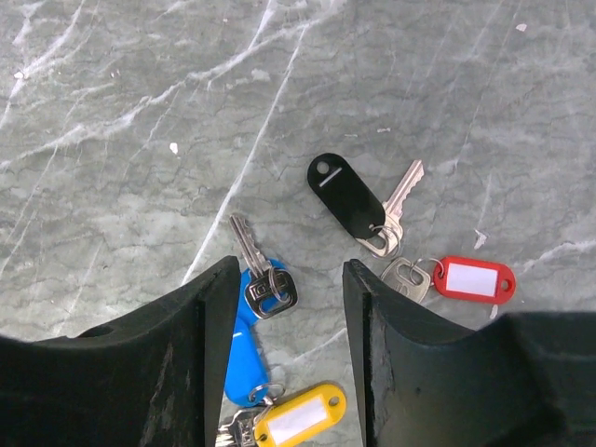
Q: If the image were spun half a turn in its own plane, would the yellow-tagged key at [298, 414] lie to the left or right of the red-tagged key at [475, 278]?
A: Right
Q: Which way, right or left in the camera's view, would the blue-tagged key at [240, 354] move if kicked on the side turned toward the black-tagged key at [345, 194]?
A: Left
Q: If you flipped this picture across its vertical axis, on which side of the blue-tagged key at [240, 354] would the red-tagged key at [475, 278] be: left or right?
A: Left
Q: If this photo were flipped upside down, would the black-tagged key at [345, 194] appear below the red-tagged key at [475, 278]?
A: Yes
